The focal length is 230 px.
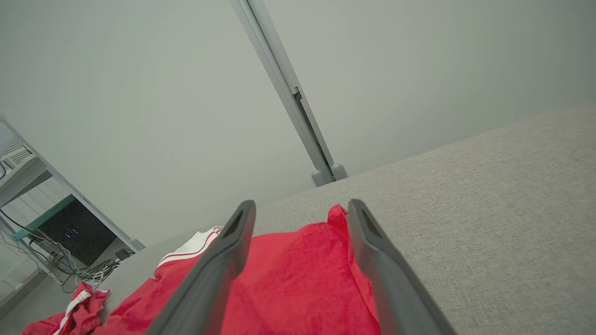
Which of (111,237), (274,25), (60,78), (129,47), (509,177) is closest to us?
(509,177)

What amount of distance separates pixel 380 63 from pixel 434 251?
52.0cm

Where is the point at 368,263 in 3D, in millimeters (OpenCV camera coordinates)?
(26, 29, 85)

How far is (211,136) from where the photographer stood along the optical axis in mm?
745

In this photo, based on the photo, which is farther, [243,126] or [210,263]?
[243,126]

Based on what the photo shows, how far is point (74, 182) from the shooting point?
3.056 ft

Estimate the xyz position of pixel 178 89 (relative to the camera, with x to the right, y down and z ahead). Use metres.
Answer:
(-0.357, -0.287, 0.681)

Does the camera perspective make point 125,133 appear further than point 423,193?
Yes

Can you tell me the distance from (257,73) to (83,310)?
2.109 ft

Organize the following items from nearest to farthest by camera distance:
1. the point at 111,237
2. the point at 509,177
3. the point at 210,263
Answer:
the point at 210,263
the point at 509,177
the point at 111,237

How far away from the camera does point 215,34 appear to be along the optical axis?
595 millimetres

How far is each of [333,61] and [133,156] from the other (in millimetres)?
761

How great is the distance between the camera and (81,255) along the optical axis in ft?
5.251

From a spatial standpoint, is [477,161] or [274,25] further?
[274,25]

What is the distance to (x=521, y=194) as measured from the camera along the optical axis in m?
0.231

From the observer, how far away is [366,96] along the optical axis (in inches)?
24.32

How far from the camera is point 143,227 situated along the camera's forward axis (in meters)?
1.016

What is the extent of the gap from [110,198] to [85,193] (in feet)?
0.386

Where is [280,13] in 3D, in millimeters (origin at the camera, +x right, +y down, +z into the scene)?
(-41, -420, 551)

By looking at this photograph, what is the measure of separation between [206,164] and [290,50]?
0.460m

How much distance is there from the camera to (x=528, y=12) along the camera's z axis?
47.4 cm

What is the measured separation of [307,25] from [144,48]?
18.31 inches

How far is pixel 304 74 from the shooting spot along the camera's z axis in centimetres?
61.3
